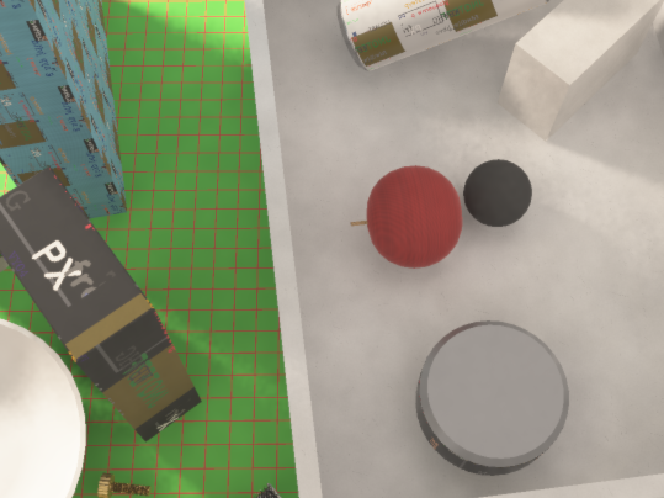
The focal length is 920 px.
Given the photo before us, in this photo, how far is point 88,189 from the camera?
0.56 meters

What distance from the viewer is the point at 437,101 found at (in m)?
0.64

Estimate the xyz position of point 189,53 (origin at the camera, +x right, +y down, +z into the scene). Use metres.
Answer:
(-0.101, -0.138, 0.653)

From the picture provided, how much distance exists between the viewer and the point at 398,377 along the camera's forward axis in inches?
21.90

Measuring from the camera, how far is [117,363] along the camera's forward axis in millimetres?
422

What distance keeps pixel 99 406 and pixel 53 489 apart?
0.187 ft

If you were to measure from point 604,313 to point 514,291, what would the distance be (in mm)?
57

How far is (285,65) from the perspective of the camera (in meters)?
0.65

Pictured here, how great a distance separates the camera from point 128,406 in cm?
47.6

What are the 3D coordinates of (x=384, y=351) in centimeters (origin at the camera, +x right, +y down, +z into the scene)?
(3.2, 6.3, 56.3)

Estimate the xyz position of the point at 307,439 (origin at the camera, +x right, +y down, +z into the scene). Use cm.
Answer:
(-1.3, 9.7, 46.9)

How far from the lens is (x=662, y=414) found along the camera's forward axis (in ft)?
1.80

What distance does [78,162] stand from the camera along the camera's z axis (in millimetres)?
535

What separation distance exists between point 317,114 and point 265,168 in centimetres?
11.2

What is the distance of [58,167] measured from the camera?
535mm
